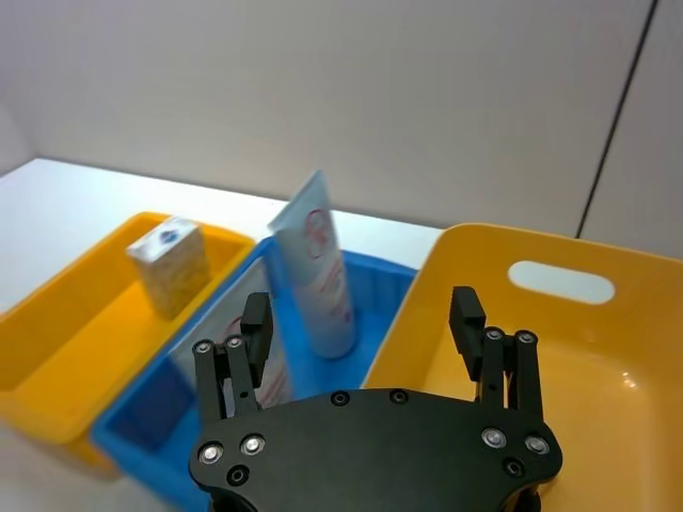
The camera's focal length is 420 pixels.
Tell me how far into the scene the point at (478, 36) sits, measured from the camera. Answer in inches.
Depth: 15.0 in.
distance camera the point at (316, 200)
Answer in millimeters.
It's about 299 mm away.
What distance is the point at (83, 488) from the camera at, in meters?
The point at (83, 488) sits about 0.326 m away.
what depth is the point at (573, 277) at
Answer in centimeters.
The point at (573, 277) sits about 43.4 cm away.
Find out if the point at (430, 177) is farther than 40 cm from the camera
Yes
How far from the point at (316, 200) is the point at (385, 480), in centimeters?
Approximately 22.6 cm.
